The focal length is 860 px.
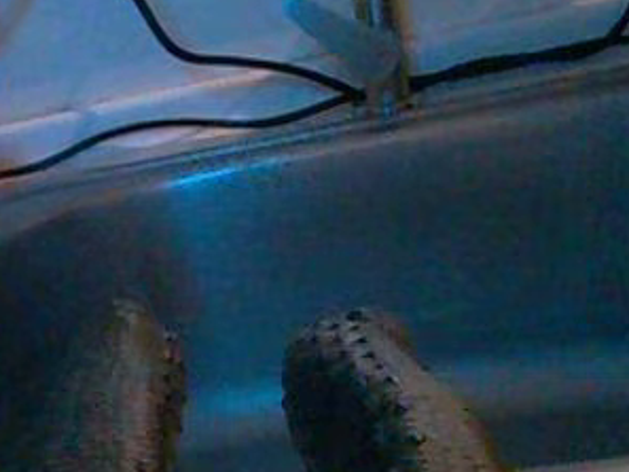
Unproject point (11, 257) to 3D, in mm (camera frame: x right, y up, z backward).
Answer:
(-164, -11, -438)

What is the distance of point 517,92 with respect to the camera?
20.41 inches

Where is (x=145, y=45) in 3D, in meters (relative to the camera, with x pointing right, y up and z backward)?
(-0.114, 0.128, -0.558)

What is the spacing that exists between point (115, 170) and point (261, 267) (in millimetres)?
111

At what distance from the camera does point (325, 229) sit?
50.4 cm

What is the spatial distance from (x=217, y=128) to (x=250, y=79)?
0.039m

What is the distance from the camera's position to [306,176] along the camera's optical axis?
0.499 m

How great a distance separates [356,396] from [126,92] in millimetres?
517

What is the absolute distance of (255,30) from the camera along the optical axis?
554 millimetres

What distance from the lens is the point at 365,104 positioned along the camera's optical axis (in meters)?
0.546

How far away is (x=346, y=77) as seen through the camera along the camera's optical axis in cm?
56.1

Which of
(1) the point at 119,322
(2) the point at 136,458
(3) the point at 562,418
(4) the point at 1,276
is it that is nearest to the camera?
(2) the point at 136,458

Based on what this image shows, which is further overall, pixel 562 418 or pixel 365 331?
pixel 562 418

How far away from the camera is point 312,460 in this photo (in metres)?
0.093

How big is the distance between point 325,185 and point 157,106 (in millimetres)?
142

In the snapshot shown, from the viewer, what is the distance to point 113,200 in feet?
1.599

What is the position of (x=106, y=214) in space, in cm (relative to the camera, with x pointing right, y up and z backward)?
(-12.2, 1.3, -48.3)

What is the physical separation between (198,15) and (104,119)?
0.095 m

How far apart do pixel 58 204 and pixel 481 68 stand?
28.8 centimetres

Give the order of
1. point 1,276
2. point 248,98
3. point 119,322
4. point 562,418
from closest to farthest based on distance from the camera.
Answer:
point 119,322, point 1,276, point 562,418, point 248,98

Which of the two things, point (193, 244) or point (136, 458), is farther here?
point (193, 244)

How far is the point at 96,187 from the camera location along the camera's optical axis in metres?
0.498

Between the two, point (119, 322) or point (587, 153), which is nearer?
point (119, 322)
